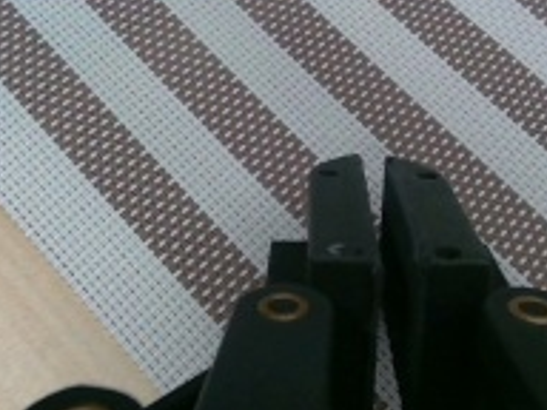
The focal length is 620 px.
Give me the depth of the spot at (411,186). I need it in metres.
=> 0.087 m.
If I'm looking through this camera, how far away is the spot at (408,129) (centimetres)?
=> 12.3 cm.
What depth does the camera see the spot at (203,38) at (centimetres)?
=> 13.4 cm.
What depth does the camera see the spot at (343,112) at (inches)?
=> 5.1 in.
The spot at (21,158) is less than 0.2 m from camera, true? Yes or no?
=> Yes.
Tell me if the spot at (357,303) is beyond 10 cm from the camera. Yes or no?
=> No.
